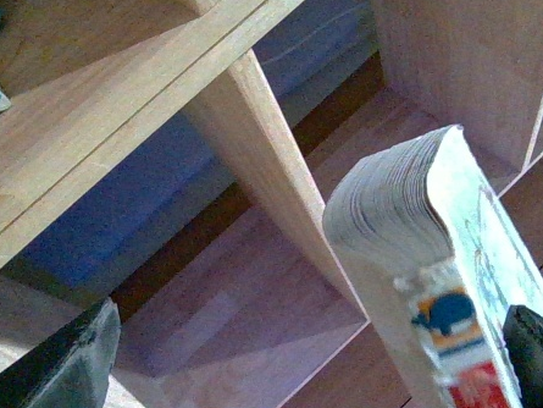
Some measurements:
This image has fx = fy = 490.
**Question:** pixel x=504, y=324 further than 20 centimeters from cam
[A] Yes [B] No
**Answer:** B

**Question:** Measure how much further back pixel x=504, y=83 is relative to pixel x=121, y=76.
[A] 21.3 centimeters [B] 6.3 centimeters [C] 39.0 centimeters [D] 11.6 centimeters
**Answer:** C

**Question:** Could you estimate how far pixel x=192, y=42 is from the camera?
[A] 48.4 centimeters [B] 33.2 centimeters [C] 22.8 centimeters
**Answer:** C

**Question:** Could you tell me how far apart pixel x=121, y=76 and pixel x=504, y=324 really are?
[A] 69.2 centimeters [B] 18.9 centimeters [C] 36.1 centimeters
**Answer:** B

**Question:** Pixel x=192, y=42 from pixel x=513, y=45, distance?
[A] 22.2 centimeters [B] 5.1 centimeters [C] 46.4 centimeters [D] 10.7 centimeters
**Answer:** C

